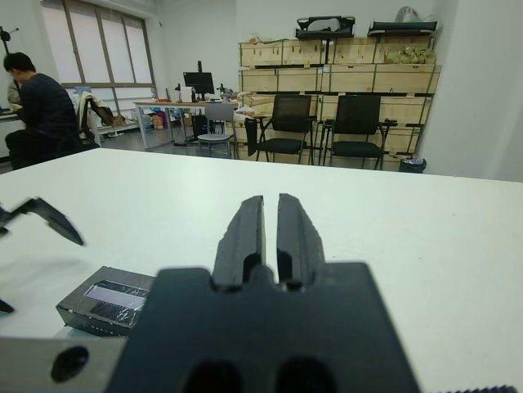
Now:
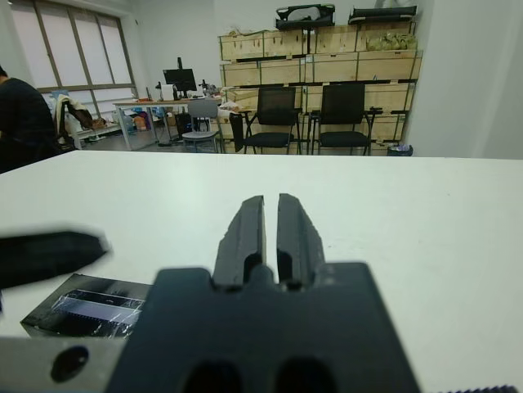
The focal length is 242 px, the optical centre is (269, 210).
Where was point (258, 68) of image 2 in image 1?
[276, 75]
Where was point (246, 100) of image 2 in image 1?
[262, 105]
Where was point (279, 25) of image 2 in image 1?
[298, 35]
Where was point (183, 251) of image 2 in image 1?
[195, 250]
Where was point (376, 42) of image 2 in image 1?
[394, 55]
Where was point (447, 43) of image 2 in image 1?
[466, 60]
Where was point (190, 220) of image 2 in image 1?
[203, 221]
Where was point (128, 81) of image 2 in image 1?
[149, 81]
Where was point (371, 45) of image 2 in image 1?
[389, 58]
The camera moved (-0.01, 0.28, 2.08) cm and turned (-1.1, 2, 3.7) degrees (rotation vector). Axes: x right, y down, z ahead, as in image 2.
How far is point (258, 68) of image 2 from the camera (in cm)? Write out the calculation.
Match in image 1: (276, 75)
Lens distortion: small
Corrected for the turn = (276, 75) rotated by (1.1, -2, -3.7) degrees = (259, 69)
Shift in x = 259 − 258 = 1 px, too small to triangulate
Depth ≈ 293.7 cm
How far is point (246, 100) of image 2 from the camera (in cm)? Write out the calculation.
Match in image 1: (262, 105)
Lens distortion: small
Corrected for the turn = (262, 105) rotated by (1.1, -2, -3.7) degrees = (246, 100)
Shift in x = 246 − 246 = 0 px, too small to triangulate
Depth ≈ 301.3 cm
